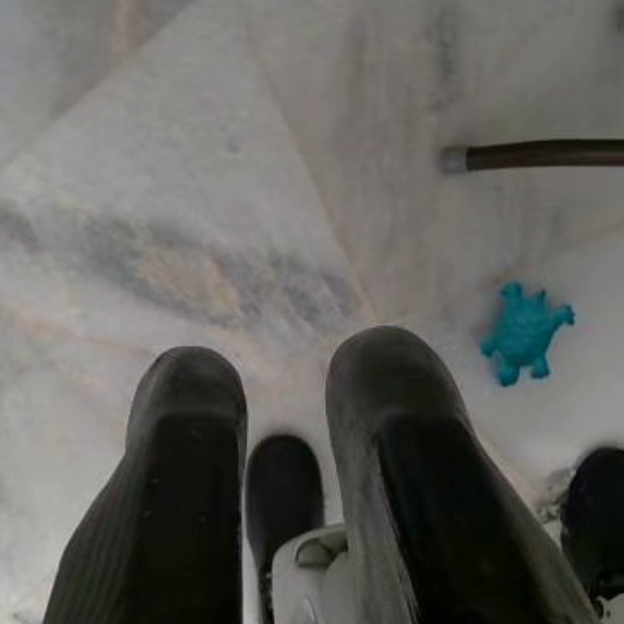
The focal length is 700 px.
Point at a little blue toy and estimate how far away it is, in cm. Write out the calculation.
Location: (523, 331)
Edges: (508, 386), (542, 291)
Span in pixels = √((542 − 508)² + (386 − 291)²) = 101 px
Actual span ≈ 9.3 cm
Depth = focal length × actual span / span in pixels = 700 × 9.3 / 101 = 64.5 cm
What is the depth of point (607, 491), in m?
0.62
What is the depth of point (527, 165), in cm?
59.8
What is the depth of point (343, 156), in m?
0.66
